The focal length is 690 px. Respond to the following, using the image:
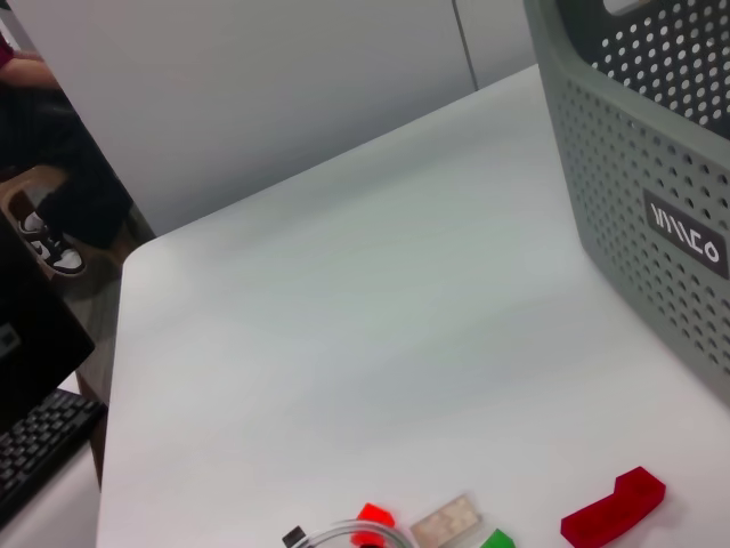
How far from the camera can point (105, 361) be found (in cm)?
191.6

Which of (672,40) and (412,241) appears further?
(412,241)

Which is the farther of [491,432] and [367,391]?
[367,391]

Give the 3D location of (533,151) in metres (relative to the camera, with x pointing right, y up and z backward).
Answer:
(0.135, 0.106, -0.581)

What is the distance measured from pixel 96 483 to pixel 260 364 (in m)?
0.38

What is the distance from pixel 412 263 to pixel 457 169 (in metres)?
0.13

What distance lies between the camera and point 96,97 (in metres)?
0.70

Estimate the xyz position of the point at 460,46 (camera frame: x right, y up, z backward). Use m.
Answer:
(0.093, 0.243, -0.728)

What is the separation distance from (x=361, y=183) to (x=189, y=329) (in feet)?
0.69

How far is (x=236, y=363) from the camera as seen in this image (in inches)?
19.80

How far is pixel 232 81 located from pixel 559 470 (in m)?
0.52

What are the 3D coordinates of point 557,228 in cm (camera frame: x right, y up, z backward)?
(13.1, 3.5, -49.1)

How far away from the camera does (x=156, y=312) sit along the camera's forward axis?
0.60 m

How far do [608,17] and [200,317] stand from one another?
370 millimetres

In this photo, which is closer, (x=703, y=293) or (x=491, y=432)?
(x=703, y=293)

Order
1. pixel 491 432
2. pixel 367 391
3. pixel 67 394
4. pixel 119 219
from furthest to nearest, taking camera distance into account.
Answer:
pixel 119 219 > pixel 67 394 > pixel 367 391 > pixel 491 432

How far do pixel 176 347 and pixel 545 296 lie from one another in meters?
0.29

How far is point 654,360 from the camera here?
375mm

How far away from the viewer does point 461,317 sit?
0.46m

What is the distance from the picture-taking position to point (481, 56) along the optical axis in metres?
0.74

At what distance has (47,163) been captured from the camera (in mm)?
2081

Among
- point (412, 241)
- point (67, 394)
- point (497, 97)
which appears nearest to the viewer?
point (412, 241)

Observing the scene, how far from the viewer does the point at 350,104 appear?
0.74 metres
